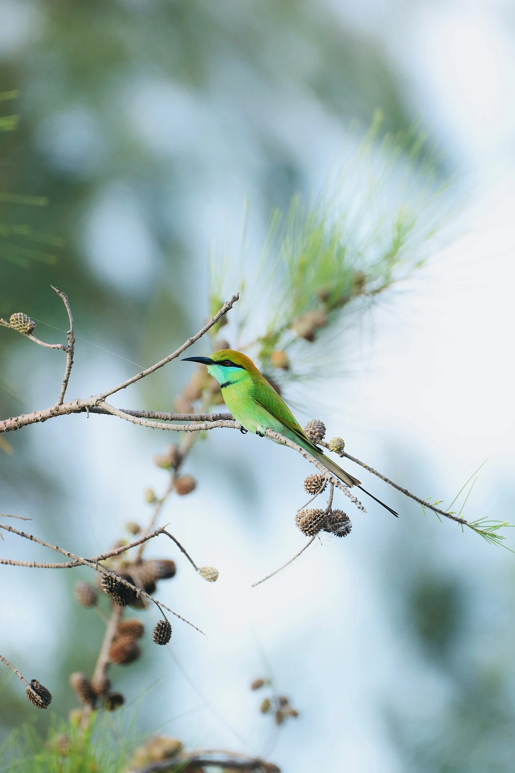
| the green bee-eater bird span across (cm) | 4 |
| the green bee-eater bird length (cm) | 21 |
